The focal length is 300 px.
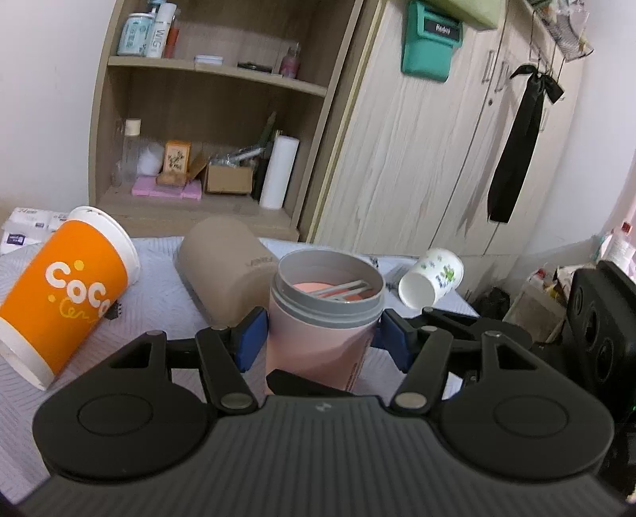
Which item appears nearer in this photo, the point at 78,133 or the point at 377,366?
the point at 377,366

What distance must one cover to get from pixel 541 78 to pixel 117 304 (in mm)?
999

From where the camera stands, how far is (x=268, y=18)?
0.642 meters

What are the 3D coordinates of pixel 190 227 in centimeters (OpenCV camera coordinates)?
(-27.8, -4.0, 58.4)

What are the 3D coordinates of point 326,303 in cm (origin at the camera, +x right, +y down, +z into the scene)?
(0.2, 2.4, 12.3)

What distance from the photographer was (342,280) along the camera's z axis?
0.538 feet

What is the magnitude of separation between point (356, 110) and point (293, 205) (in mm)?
269

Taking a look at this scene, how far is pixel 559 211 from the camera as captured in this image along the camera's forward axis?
41.79 inches

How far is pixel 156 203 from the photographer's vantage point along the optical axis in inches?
23.06

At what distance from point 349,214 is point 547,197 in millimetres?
1125

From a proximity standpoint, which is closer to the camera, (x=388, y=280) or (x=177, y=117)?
(x=388, y=280)

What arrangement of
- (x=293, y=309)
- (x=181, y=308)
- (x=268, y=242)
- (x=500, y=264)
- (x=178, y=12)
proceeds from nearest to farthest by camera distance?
(x=293, y=309) < (x=181, y=308) < (x=268, y=242) < (x=178, y=12) < (x=500, y=264)

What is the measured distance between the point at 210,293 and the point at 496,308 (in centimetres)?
129.0

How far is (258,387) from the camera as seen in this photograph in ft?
0.648

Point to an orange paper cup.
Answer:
(68,294)

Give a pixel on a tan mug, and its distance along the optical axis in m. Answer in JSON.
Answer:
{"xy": [227, 271], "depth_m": 0.214}

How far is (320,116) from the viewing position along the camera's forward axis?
23.50 inches

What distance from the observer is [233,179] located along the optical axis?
70.4cm

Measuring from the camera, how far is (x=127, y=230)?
0.524 meters

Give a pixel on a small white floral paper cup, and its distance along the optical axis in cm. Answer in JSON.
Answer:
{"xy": [431, 282], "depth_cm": 33.8}
